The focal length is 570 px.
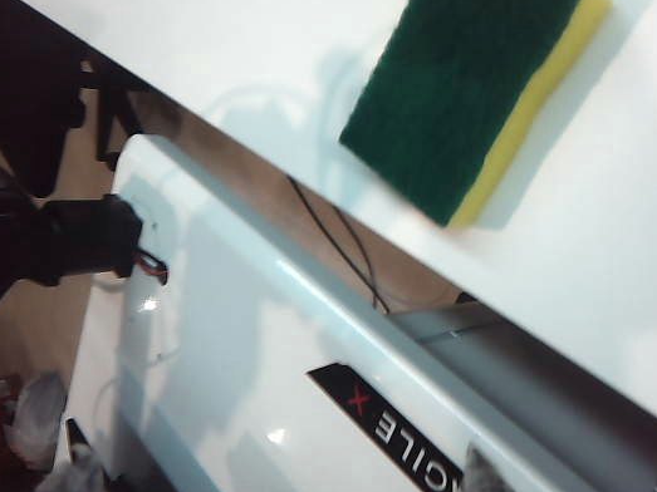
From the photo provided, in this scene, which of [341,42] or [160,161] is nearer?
[341,42]

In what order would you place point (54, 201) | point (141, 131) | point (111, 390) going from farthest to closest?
point (141, 131), point (111, 390), point (54, 201)

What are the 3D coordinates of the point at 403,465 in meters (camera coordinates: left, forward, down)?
(-0.040, 0.303, 0.115)

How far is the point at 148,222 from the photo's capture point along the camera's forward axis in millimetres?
467

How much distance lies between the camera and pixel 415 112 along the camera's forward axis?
24.0 cm

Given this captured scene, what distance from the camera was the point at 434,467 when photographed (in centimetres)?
28.9

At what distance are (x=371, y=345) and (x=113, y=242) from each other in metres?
0.25

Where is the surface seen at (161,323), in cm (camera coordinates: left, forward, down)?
(13.4, 46.4, 6.2)

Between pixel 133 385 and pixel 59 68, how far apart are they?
4.646ft

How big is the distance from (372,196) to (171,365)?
25.1 cm

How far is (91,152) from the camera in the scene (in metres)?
2.26

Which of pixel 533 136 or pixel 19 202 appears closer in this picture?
pixel 533 136

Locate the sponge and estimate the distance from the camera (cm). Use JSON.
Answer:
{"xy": [476, 73], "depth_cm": 22.0}

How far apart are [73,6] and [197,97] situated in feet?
0.74

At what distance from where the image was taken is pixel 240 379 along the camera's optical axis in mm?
397

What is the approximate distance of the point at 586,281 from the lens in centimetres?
22.4

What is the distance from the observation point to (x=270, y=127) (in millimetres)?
348

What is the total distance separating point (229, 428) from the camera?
41.2 centimetres
